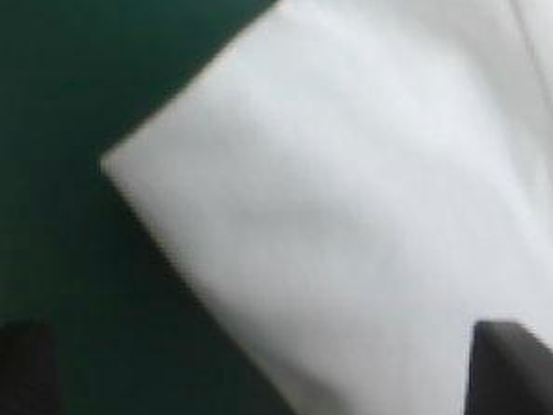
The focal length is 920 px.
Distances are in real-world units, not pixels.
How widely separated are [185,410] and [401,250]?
0.05 m

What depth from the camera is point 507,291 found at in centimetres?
18.2

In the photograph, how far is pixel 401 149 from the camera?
0.577 ft

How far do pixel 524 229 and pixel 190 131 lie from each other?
0.07 meters

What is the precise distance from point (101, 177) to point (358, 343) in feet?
0.19

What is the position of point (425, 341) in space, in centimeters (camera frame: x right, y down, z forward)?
(2.9, 2.6, 18.2)

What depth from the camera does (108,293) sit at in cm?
18.0

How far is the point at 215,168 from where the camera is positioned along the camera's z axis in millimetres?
174

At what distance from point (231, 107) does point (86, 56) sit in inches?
1.14

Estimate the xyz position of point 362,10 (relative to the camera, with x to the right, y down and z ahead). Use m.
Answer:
(0.016, -0.037, 0.172)

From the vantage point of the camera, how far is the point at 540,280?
18.2cm

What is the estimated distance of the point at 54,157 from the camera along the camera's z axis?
0.17m

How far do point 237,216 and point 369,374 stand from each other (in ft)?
0.13

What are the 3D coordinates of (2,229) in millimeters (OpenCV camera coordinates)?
(-53, 4, 177)

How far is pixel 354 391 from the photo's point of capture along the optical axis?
184 mm

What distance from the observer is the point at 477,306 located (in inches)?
7.17

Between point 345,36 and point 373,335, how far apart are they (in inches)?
2.29

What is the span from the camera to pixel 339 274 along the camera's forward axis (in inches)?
7.03
